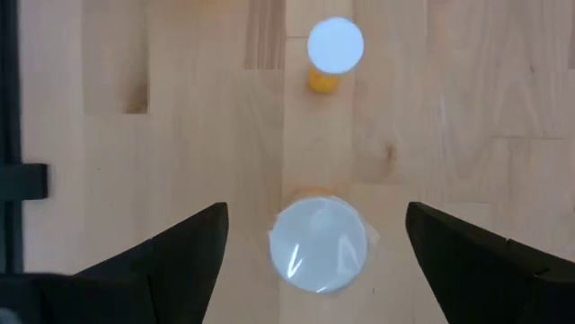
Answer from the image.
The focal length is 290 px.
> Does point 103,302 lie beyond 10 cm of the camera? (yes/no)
no
